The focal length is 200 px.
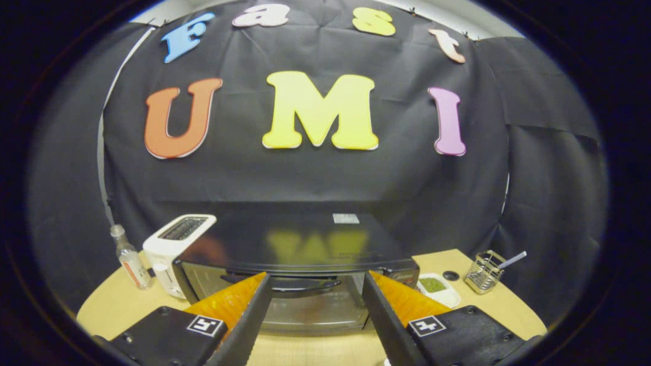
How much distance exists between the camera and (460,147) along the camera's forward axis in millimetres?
601

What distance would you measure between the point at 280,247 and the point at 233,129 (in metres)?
0.460

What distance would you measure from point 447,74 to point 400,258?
84.9cm

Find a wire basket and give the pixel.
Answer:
(483, 272)

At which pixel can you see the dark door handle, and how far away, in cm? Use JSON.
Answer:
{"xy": [303, 285], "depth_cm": 18.6}

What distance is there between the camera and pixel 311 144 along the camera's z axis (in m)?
0.577

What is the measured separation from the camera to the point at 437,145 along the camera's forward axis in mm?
599

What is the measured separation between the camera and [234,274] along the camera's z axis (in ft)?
0.633

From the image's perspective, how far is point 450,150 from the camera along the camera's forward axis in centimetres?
60.0

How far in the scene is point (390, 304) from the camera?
8.7cm

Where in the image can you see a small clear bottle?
(129, 261)

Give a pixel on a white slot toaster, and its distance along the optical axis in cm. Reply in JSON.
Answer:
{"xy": [174, 248], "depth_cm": 25.6}

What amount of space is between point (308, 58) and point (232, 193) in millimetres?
576

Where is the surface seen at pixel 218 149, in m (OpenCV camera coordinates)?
(-0.328, -0.127, 0.536)

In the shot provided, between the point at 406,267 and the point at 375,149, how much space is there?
1.522ft

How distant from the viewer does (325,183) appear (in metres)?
0.591

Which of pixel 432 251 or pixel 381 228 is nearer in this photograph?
pixel 381 228

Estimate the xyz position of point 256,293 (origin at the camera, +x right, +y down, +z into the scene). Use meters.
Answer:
(-0.044, 0.079, 0.100)

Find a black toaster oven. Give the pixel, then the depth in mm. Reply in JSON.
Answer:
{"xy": [297, 239], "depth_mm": 288}

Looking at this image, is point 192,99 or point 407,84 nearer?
point 192,99

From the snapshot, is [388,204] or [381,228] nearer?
[381,228]

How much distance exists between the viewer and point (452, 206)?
65.0 centimetres
